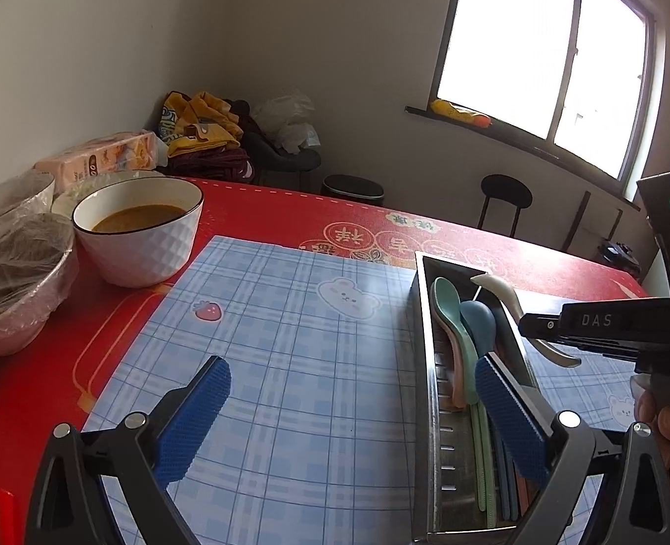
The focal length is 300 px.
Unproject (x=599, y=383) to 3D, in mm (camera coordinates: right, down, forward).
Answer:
(302, 130, 233)

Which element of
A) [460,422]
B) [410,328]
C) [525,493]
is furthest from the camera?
[410,328]

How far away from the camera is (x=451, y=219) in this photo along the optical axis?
1.27 meters

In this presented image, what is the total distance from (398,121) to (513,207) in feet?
2.11

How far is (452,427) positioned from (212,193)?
486 millimetres

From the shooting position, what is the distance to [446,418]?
0.20 metres

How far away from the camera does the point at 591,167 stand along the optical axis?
1.16 m

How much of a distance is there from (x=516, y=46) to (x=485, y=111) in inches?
15.73

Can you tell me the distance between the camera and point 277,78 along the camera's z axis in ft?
3.31

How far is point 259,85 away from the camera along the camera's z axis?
1.02 m

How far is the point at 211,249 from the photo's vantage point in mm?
339

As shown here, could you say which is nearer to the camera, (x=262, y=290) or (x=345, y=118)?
(x=262, y=290)

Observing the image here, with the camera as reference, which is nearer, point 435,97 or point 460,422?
point 460,422

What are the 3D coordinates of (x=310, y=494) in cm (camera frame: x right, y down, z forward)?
(-1.6, 12.8, 14.2)

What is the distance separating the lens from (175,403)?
0.07 meters

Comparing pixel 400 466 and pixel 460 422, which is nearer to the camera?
pixel 400 466

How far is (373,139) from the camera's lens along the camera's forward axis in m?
1.13

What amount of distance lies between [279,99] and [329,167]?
1.218ft

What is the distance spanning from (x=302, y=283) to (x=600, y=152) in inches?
73.98

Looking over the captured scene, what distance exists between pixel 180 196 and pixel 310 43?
1.01 metres

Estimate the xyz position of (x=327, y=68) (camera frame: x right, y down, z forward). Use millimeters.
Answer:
(-39, -786, 987)

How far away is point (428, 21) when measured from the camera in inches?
33.53

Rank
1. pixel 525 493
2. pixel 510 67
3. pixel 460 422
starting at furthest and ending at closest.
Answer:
pixel 510 67 → pixel 460 422 → pixel 525 493
